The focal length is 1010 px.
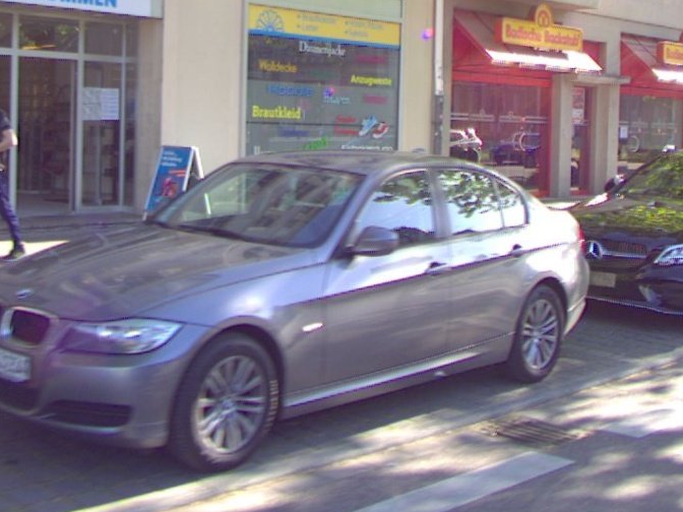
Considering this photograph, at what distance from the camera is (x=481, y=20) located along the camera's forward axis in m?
17.9

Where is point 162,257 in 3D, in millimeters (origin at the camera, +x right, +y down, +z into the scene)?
(-896, 12, 4978)

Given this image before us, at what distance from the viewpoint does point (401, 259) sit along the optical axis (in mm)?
5621

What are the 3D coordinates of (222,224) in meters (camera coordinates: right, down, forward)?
(-0.67, -0.17, 5.66)

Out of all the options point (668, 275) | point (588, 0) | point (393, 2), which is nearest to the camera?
point (668, 275)

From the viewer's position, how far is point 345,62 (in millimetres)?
18497

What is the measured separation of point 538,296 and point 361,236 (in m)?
1.79

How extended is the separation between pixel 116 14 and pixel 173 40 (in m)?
1.01

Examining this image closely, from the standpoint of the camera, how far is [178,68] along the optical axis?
13288 mm

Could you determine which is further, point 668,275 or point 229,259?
point 668,275

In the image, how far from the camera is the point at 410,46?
661 inches

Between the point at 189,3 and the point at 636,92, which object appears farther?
the point at 636,92

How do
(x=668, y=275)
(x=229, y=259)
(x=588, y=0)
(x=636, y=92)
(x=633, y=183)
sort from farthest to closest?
1. (x=636, y=92)
2. (x=588, y=0)
3. (x=633, y=183)
4. (x=668, y=275)
5. (x=229, y=259)

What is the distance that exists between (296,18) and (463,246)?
9.39 m

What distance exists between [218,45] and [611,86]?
1075 centimetres

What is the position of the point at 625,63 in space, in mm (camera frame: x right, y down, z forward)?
(5955, -3952, 22002)

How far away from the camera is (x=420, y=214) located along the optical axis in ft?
20.4

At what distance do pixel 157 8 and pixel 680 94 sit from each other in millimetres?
15834

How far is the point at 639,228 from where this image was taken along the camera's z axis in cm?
878

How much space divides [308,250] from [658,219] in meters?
4.69

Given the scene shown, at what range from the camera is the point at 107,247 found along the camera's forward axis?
16.8ft

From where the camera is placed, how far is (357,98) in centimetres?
1603
